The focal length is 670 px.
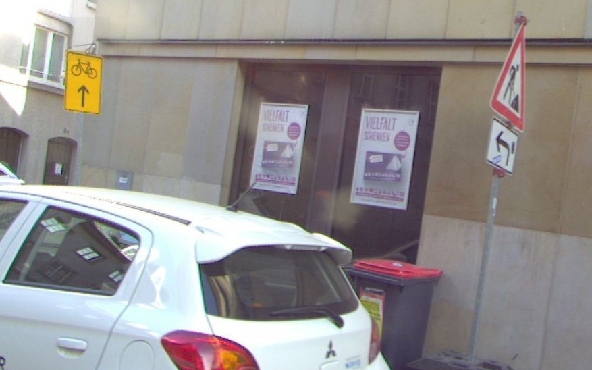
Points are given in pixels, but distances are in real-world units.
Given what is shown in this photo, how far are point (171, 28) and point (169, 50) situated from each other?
9.7 inches

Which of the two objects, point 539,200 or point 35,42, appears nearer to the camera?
point 539,200

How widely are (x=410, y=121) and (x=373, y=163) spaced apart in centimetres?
52

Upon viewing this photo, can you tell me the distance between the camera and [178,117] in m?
7.73

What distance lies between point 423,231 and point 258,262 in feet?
9.43

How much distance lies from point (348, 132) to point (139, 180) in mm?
2825

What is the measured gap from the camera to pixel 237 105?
7.25 meters

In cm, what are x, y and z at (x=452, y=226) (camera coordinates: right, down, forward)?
(133, 34, 551)

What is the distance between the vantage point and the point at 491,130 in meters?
5.01

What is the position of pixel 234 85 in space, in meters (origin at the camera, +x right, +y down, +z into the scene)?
(-0.60, -0.99, 7.24)

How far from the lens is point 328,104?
21.6ft

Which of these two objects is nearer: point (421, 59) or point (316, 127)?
point (421, 59)

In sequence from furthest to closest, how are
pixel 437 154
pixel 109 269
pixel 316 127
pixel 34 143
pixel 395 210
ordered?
pixel 34 143 > pixel 316 127 > pixel 395 210 > pixel 437 154 > pixel 109 269

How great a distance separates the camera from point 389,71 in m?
6.17

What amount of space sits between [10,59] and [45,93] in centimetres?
135

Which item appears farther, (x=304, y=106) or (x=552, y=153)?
(x=304, y=106)

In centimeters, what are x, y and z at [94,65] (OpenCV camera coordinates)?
(-221, -129, 815)

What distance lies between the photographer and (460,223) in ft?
17.6

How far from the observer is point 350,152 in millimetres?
6368

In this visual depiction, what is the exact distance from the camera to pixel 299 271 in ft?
11.4

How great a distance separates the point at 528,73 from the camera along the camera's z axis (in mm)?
5116

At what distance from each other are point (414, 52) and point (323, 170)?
1423 mm

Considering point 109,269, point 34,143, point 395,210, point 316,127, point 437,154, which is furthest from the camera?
point 34,143
